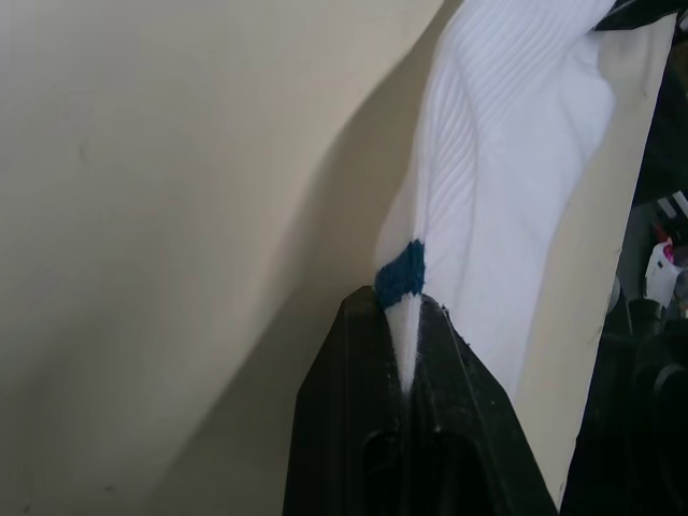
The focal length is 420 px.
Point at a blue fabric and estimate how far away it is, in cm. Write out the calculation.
Location: (402, 276)
Edges: (379, 300), (422, 260)
Size in the image = √((422 − 379)² + (300 − 260)²) = 59 px
True size ≈ 1.1 cm
Distance from the camera = focal length × true size / size in the image = 420 × 1.1 / 59 = 7.8 cm
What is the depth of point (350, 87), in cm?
10.9
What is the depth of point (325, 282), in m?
0.094
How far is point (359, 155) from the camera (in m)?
0.105
